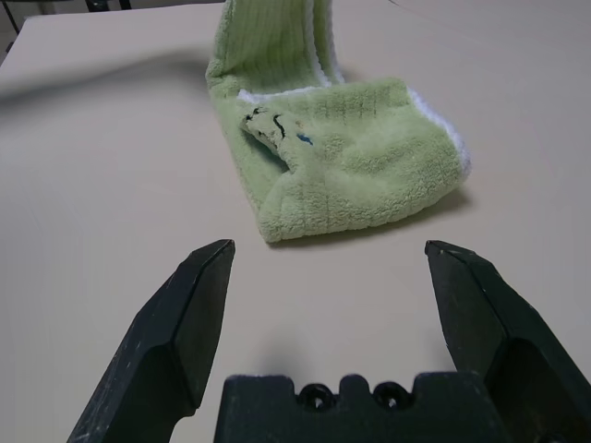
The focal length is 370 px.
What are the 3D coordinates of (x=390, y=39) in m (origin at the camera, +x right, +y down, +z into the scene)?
(0.145, -0.267, 0.523)

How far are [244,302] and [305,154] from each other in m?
0.097

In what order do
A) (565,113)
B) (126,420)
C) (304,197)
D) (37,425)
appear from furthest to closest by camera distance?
(565,113) > (304,197) > (37,425) > (126,420)

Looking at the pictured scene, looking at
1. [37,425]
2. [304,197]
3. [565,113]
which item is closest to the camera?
[37,425]

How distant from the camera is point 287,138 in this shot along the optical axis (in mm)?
231

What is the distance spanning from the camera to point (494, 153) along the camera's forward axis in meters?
0.302

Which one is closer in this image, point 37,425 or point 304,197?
point 37,425

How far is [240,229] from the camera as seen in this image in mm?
223

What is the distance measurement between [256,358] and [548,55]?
1.918ft

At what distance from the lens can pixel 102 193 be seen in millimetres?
243

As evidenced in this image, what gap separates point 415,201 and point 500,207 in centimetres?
7.3

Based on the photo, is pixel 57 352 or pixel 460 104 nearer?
pixel 57 352

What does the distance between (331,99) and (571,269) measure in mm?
191

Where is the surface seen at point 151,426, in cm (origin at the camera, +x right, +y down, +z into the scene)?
(-2.9, 4.2, 7.5)

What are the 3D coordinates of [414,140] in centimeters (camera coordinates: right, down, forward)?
(8.0, -5.3, 23.4)

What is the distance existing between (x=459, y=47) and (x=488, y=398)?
565mm

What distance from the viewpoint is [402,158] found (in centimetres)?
23.2

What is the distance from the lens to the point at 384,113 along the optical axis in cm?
27.0

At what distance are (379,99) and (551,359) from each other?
237 millimetres

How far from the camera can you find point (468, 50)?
503 millimetres

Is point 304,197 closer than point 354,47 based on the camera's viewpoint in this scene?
Yes

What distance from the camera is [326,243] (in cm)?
21.7

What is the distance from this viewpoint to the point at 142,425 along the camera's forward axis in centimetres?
7.2
